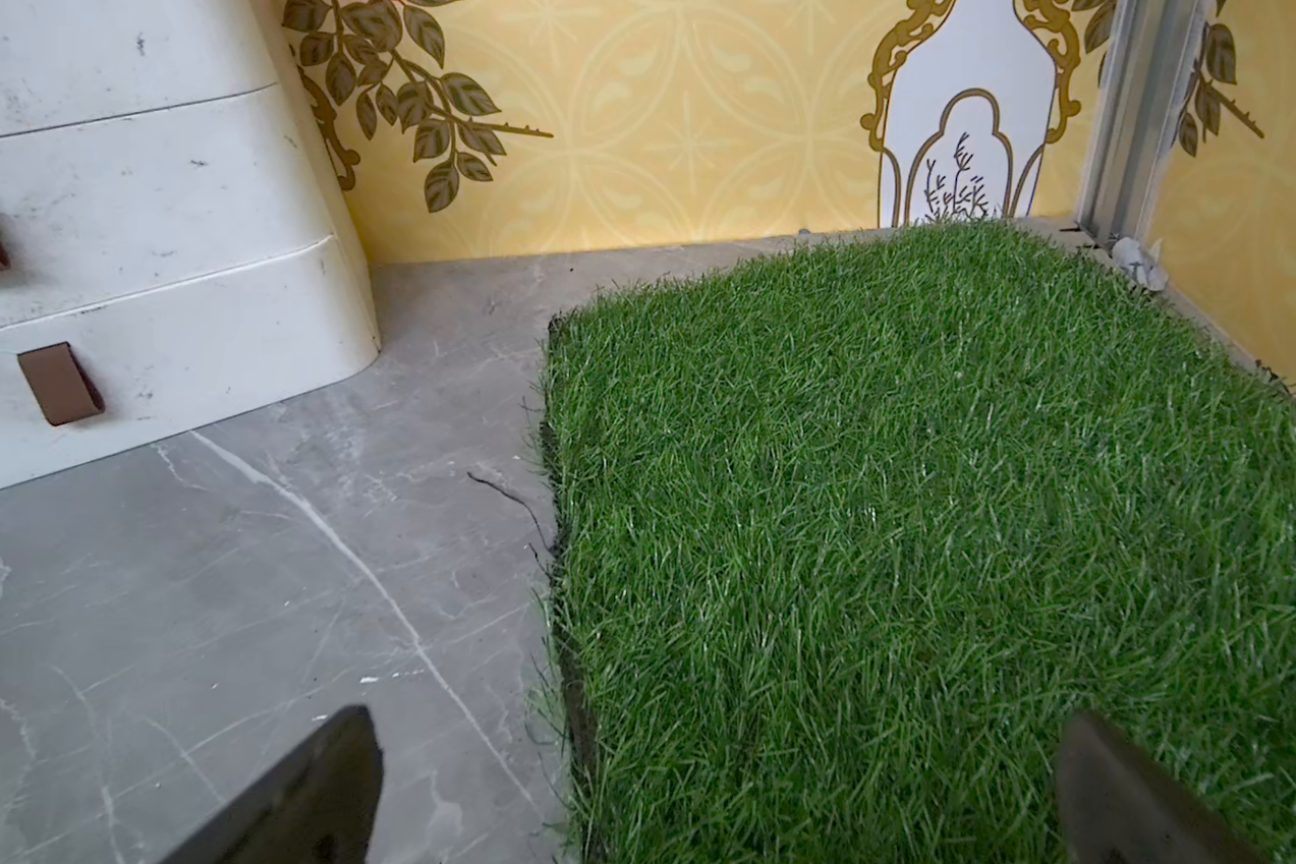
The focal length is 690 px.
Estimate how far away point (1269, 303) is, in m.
0.41
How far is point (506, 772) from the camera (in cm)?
22.8
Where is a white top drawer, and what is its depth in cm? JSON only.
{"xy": [76, 10], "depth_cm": 29.8}
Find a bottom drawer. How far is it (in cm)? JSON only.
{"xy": [252, 354], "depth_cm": 38.8}
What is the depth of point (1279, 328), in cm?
40.1
